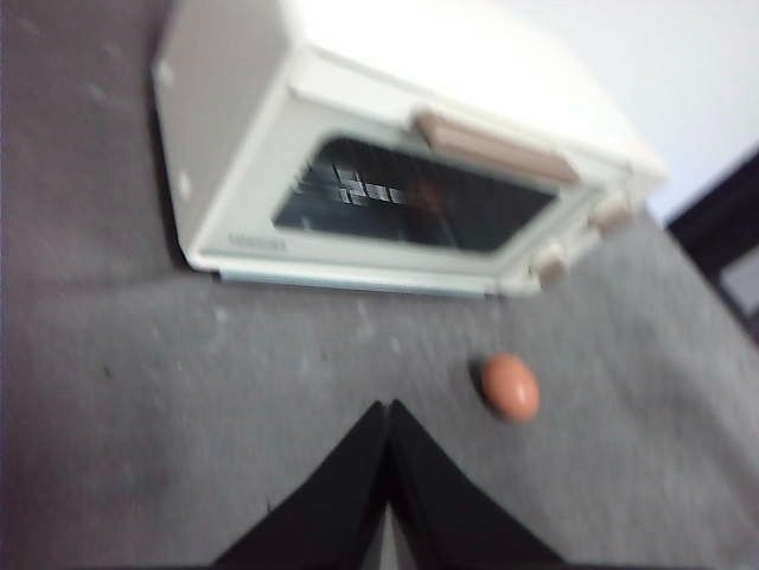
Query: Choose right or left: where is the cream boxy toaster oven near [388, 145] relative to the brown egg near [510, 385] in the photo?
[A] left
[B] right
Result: A
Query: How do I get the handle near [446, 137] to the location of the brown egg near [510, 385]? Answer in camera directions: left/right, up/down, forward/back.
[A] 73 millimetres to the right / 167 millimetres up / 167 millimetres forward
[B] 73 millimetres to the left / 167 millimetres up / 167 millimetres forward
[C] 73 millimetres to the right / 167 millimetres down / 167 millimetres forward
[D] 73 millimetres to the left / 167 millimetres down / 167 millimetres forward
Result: C
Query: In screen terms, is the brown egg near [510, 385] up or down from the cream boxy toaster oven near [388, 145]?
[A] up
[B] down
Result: B
